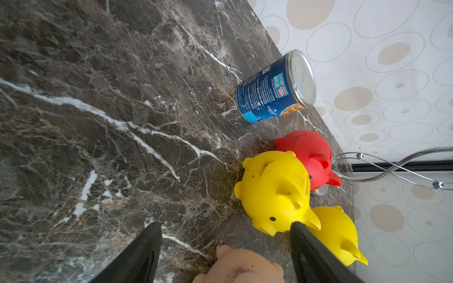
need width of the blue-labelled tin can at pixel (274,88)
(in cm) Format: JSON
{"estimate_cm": 7.6}
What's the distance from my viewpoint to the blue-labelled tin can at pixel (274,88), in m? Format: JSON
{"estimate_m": 0.241}
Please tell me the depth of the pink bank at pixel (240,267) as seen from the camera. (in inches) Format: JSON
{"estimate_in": 7.0}
